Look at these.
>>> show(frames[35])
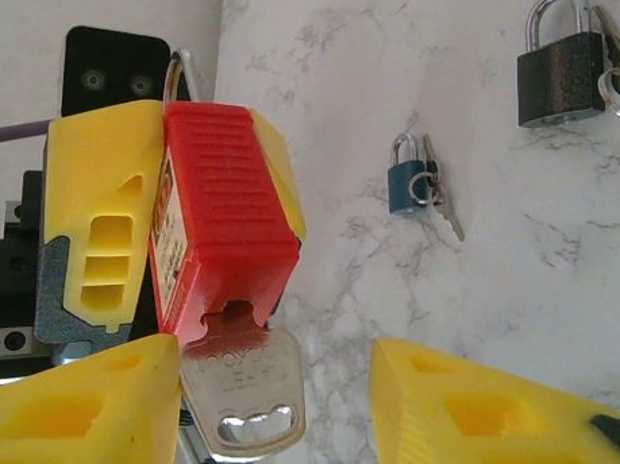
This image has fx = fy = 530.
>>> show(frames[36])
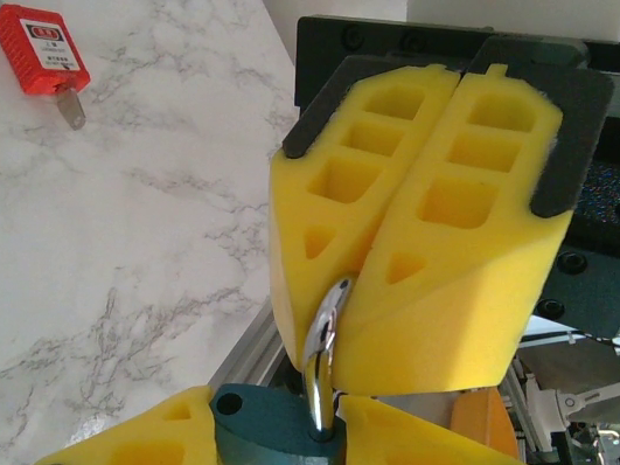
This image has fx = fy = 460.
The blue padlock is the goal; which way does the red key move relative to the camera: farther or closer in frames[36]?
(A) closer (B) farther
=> A
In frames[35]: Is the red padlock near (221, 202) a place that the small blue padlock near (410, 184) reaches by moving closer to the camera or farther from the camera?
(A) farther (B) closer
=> B
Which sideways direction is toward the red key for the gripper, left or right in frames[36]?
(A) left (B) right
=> A
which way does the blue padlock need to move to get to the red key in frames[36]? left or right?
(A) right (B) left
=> B
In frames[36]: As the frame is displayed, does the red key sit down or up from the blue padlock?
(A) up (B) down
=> A
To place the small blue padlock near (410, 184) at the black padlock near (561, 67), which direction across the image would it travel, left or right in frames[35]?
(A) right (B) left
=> A
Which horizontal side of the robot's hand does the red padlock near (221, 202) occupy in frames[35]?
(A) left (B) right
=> A
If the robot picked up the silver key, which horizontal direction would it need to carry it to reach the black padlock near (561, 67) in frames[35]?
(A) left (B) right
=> B
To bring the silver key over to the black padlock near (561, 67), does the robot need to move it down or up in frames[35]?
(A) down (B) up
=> B
